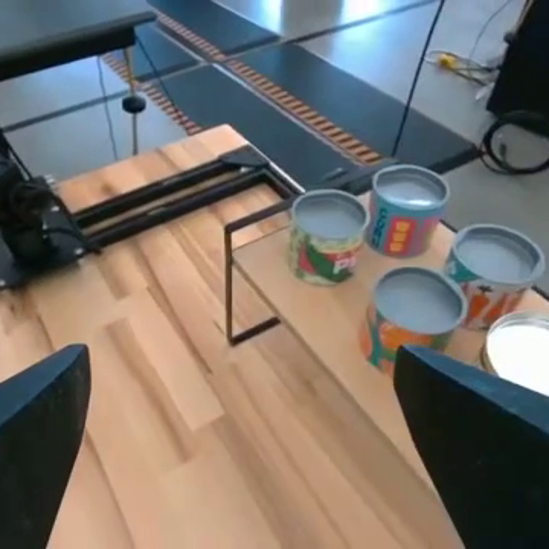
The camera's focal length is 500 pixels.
tool tip to the silver lid at 548,353 along axis (inches): 5.5
the silver lid at 548,353 sideways correction (inches): right: 6.9
